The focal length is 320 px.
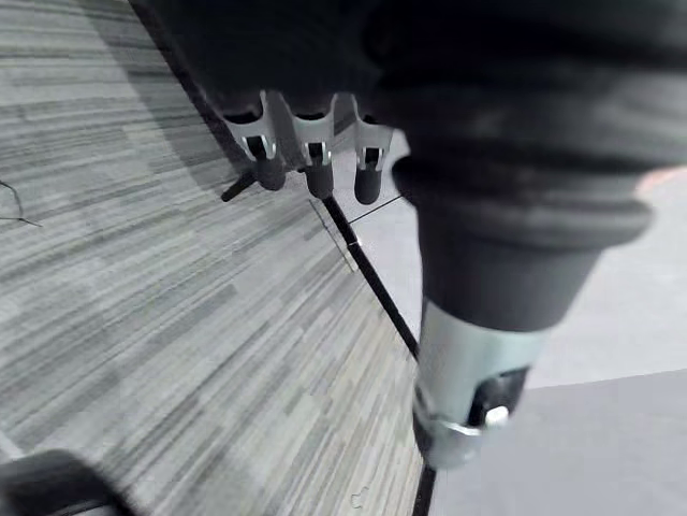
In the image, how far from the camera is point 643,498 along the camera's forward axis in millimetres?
728

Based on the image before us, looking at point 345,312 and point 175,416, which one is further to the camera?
point 345,312

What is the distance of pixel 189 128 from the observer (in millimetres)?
777

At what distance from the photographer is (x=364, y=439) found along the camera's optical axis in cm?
91.5

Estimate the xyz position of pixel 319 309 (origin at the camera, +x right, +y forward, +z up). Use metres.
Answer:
(-0.094, 0.941, -0.119)

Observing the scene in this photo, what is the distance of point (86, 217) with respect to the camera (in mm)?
552

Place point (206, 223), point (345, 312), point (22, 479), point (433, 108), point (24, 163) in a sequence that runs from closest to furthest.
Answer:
point (433, 108) < point (22, 479) < point (24, 163) < point (206, 223) < point (345, 312)

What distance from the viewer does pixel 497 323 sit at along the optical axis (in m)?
0.068

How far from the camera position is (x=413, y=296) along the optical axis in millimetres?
1173

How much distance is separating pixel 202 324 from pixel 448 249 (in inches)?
26.22

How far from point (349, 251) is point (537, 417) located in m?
0.822

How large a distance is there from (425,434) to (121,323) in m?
0.617

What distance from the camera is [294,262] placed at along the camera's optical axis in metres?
0.920

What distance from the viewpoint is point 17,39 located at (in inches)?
21.27

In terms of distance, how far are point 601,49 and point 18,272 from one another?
2.179 feet

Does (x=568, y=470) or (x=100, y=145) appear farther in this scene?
(x=568, y=470)

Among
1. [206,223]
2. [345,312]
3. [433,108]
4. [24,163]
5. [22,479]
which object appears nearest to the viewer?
[433,108]

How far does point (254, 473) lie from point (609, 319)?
1.031 meters

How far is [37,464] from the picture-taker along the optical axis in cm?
15.2

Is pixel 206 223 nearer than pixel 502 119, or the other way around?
pixel 502 119

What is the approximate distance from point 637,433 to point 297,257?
1.034m

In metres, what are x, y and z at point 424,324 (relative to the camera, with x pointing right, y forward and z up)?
(0.018, 0.078, -0.014)

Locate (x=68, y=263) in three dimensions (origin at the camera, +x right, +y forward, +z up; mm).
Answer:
(-450, 512, 7)
